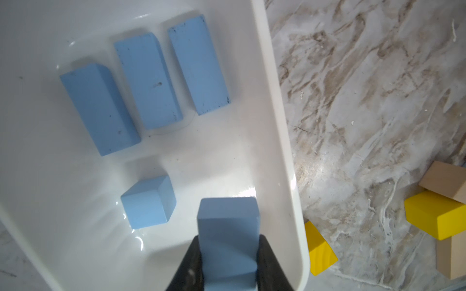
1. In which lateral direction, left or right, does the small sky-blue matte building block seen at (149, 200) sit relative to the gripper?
left
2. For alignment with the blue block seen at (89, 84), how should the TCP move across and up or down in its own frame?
10.2 centimeters to the left, 7.4 centimeters up
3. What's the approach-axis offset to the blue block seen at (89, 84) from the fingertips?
around 6.3 centimeters
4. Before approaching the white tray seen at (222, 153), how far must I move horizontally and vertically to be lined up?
0.8 centimeters to the left, 1.6 centimeters up
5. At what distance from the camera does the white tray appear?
around 15.2 centimeters
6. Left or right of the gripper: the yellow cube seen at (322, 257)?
right
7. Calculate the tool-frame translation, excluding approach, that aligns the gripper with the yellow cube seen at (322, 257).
9.0 centimeters to the right, 7.1 centimeters down
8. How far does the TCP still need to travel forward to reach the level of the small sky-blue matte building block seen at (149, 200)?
around 3.6 centimeters
